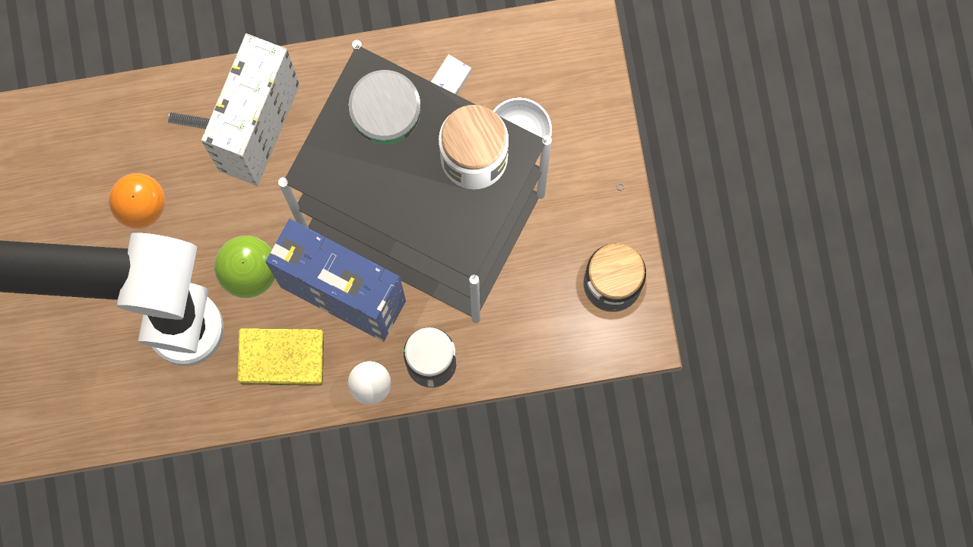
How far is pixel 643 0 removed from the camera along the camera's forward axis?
3.90m

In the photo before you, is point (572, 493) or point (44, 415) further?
point (572, 493)

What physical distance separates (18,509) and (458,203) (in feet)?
4.16

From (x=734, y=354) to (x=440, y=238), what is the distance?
109.8cm

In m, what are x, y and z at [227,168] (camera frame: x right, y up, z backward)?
(-0.342, 0.139, -3.138)

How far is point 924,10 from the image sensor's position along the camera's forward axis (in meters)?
3.89

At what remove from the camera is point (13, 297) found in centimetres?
317.1

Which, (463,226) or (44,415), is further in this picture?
(44,415)

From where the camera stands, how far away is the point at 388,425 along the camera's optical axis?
3791 mm

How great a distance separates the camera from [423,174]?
283.4cm

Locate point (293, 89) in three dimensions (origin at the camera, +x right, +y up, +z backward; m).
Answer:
(-0.259, 0.246, -3.173)

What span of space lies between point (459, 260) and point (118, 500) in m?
1.17

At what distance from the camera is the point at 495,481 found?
3.78 meters

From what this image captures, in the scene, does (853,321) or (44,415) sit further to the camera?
(853,321)

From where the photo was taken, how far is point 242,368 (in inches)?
123.11

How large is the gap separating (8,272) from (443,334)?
61.3cm

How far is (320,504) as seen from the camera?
12.377 feet
